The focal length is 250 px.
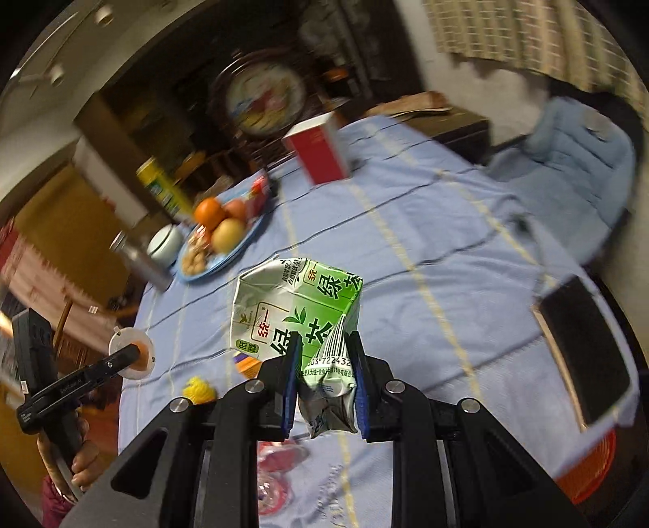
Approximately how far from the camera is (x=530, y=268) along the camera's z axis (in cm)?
24.1

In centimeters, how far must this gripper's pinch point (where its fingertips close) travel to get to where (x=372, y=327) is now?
18.8

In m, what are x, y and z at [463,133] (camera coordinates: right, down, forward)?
(0.714, -0.744, 0.993)

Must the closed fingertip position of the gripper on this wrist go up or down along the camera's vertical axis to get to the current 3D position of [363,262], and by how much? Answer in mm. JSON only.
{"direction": "up", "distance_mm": 60}

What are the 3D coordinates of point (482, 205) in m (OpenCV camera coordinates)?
(0.247, -0.114, 0.326)

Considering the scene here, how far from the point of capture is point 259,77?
436 millimetres

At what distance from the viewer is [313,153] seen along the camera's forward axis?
0.494m

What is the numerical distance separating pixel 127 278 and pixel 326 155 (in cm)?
230.9

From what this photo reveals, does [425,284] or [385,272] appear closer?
[425,284]

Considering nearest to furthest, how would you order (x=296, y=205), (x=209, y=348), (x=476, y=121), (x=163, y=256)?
(x=209, y=348) → (x=296, y=205) → (x=163, y=256) → (x=476, y=121)

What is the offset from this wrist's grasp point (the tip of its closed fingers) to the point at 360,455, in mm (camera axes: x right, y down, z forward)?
(37, 155, 89)

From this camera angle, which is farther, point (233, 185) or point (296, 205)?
point (233, 185)

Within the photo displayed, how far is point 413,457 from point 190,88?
4344 mm

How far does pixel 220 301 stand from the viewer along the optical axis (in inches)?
18.46

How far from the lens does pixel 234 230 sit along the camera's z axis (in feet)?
1.662

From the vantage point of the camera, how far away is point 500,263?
27.2cm

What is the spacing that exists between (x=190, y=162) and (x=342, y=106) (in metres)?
1.425

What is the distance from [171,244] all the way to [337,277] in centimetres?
69.9

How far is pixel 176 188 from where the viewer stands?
0.632 metres

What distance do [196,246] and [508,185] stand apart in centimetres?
100.8

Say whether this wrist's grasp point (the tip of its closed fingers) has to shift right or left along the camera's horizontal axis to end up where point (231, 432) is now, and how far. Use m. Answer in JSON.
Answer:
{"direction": "left", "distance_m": 0.027}

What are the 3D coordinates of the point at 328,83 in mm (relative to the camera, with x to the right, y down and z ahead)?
(39, -2408, 2426)

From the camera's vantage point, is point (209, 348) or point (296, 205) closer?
point (209, 348)

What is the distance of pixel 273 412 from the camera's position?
2.74 inches

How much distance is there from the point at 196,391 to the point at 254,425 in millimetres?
334

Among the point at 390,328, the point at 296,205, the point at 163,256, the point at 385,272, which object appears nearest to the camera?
the point at 390,328

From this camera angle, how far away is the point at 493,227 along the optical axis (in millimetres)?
301
